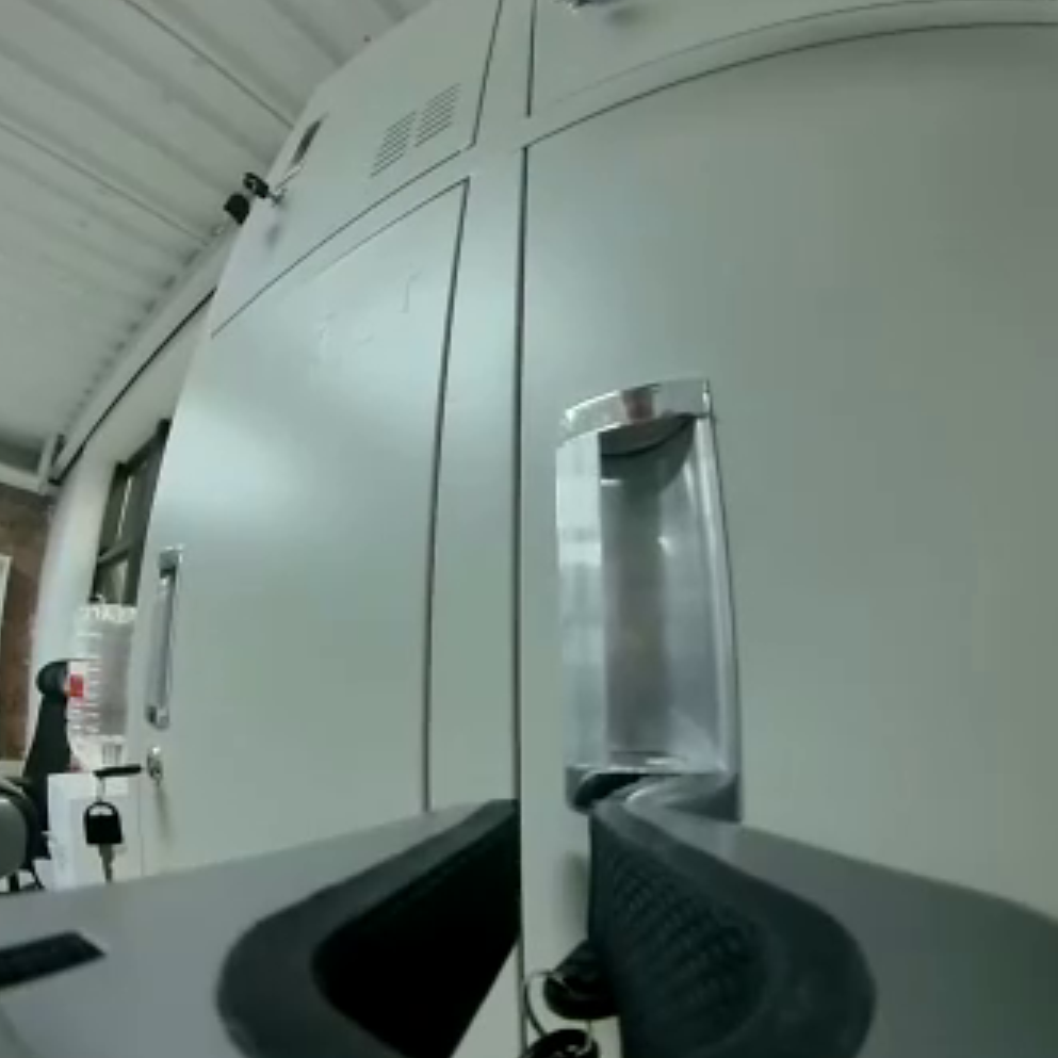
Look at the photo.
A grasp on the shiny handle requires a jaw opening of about 4cm.
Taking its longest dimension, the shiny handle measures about 10cm.
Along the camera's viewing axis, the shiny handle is 11cm out.
